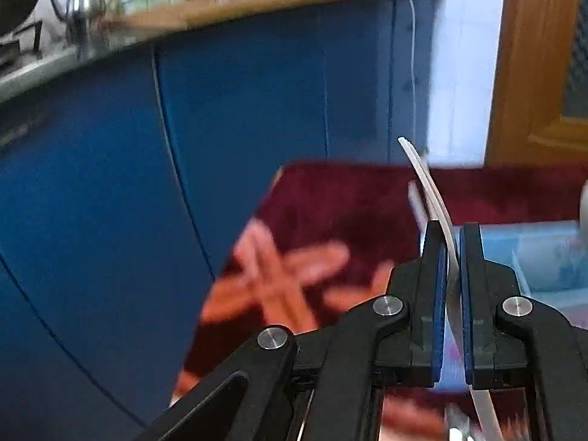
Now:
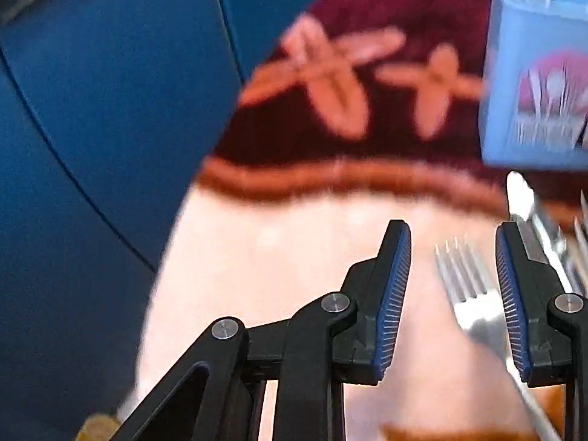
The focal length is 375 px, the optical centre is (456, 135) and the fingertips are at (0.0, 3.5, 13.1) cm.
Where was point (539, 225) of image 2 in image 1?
out of view
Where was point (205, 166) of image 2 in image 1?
[180, 379]
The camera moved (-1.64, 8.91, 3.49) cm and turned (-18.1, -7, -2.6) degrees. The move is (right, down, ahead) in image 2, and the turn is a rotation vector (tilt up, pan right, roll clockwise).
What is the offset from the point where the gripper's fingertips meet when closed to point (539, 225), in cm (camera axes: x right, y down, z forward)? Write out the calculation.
In image 1: out of view, so can't triangulate
Estimated depth ≈ 19.9 cm
Right of the camera ≈ 4.5 cm
Down from the camera ≈ 5.0 cm
Offset = (right, down, depth) - fingertips = (4.5, 5.0, 19.9) - (0.0, 3.5, 13.1) = (4.5, 1.5, 6.8) cm
Is that point where the fingertips would close? no
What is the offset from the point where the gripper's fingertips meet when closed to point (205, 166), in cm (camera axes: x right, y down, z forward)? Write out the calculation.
In image 1: (180, 379)
Lens distortion: too large to triangulate
Estimated depth ≈ 22.1 cm
Right of the camera ≈ -17.7 cm
Down from the camera ≈ 2.2 cm
Offset = (right, down, depth) - fingertips = (-17.7, 2.2, 22.1) - (0.0, 3.5, 13.1) = (-17.7, -1.3, 9.0) cm
Is that point where the fingertips would close? no
